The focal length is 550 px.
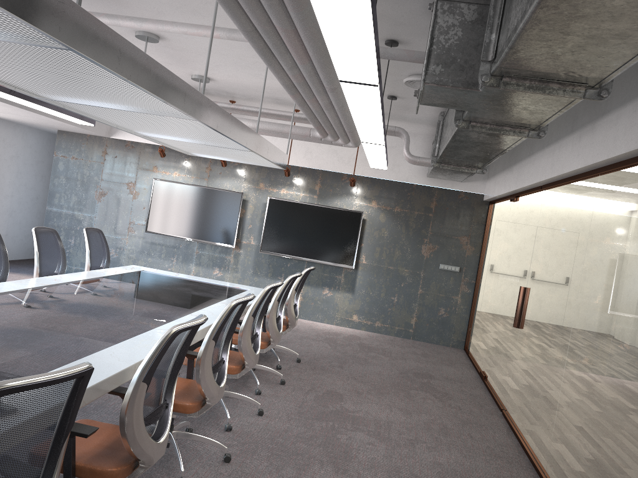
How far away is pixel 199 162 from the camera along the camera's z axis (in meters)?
9.52

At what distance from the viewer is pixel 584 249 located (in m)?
4.26

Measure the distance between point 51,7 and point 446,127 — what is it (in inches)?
186

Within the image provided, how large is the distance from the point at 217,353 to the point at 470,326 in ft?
19.7

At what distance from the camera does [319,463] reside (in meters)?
3.93

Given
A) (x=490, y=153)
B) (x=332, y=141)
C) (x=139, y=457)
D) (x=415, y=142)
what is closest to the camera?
(x=139, y=457)

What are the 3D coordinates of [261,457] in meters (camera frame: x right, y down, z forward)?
(-0.40, 1.54, 3.89)

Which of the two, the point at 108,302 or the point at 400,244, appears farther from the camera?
the point at 400,244

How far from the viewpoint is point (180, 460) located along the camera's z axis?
338 centimetres

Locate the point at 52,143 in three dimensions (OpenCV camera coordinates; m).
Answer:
(-5.38, -1.93, 11.16)

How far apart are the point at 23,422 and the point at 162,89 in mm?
2242

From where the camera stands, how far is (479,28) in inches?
136

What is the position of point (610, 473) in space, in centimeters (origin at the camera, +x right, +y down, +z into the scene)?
(169, 136, 320)

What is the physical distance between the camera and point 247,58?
6.14 meters

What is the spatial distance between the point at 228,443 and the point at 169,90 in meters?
2.51

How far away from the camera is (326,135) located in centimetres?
725

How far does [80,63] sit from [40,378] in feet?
6.17

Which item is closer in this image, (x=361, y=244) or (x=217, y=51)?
(x=217, y=51)

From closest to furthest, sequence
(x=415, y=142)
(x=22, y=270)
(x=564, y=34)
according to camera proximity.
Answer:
(x=564, y=34), (x=415, y=142), (x=22, y=270)

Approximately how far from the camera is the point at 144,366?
243cm

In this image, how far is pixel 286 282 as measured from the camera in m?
5.26

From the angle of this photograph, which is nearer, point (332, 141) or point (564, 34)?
point (564, 34)

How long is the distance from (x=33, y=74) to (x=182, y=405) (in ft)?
7.30
